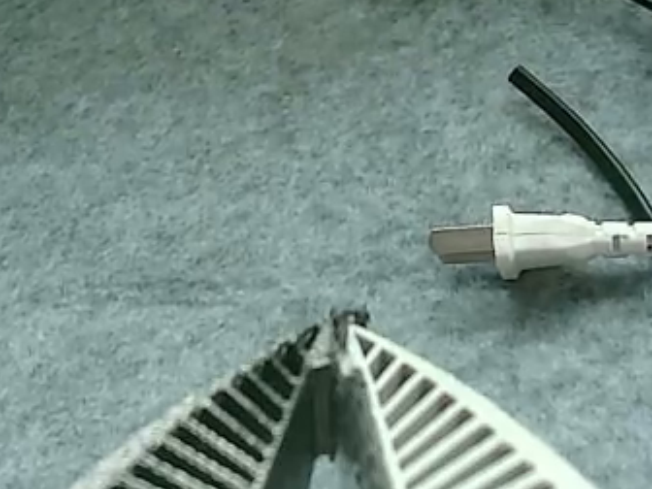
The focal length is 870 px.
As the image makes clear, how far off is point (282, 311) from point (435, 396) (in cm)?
12.0

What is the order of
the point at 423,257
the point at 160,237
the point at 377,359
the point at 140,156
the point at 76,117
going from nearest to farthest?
the point at 377,359, the point at 423,257, the point at 160,237, the point at 140,156, the point at 76,117

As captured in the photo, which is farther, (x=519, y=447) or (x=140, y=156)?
(x=140, y=156)

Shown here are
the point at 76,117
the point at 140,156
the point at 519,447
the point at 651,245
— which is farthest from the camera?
the point at 76,117

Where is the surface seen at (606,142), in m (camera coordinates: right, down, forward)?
(0.074, -0.027, 0.228)

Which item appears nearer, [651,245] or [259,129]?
[651,245]

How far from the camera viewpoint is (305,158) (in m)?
0.260

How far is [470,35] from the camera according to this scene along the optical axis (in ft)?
0.877

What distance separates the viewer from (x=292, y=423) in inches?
4.53

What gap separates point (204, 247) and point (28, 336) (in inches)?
2.20

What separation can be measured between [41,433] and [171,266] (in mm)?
55

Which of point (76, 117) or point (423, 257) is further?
point (76, 117)

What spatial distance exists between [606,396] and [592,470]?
0.055 ft

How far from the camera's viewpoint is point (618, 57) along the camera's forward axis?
24.3 centimetres

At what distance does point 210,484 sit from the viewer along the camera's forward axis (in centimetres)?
9.9

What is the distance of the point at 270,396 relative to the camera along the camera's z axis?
0.386ft

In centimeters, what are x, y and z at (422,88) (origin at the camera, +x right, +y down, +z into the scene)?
(2.9, -4.7, 26.1)

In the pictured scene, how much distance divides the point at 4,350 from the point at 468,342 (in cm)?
13.3

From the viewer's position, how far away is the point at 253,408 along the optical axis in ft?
0.376

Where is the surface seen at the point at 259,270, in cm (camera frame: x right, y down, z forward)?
(-1.8, 0.7, 24.1)

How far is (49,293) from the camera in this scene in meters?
0.262

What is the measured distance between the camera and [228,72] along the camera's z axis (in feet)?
0.968

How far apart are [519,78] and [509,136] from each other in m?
0.016
